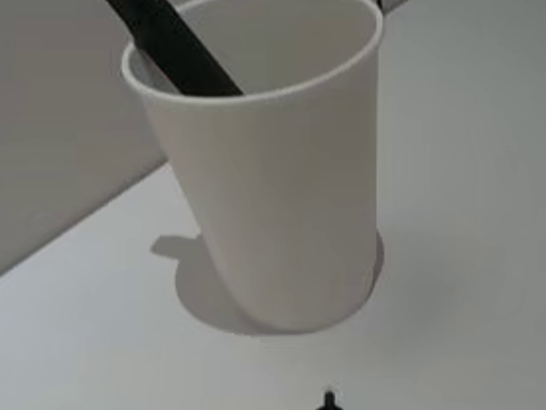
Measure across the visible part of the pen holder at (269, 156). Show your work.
Physical size ≈ 7.6 cm
Edges: (165, 152), (378, 159)
Size in pixels = √((378 − 165)² + (159 − 152)²) = 213 px
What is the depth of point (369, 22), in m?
0.274
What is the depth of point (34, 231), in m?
0.389
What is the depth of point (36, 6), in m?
0.349
